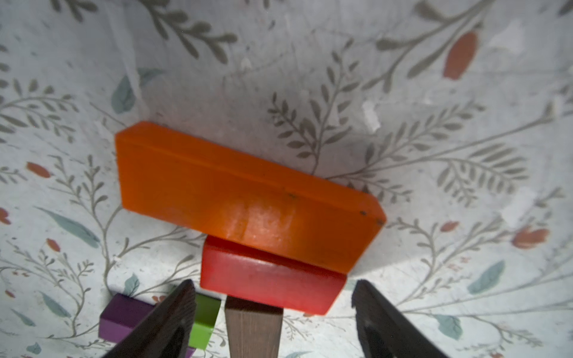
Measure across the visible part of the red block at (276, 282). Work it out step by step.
True size ≈ 6.0 cm
Edge pixels: (201, 261), (335, 299)
Size in pixels = √((335 - 201)² + (299 - 261)²) = 139 px
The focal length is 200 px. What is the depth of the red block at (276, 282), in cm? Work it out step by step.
Depth = focal length · true size / size in pixels = 200 · 6.0 / 139 = 8.6 cm
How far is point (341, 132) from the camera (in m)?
0.07
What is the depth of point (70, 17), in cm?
5.8
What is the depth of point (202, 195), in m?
0.07
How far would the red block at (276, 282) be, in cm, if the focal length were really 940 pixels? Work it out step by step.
Depth = focal length · true size / size in pixels = 940 · 6.0 / 139 = 40.6 cm
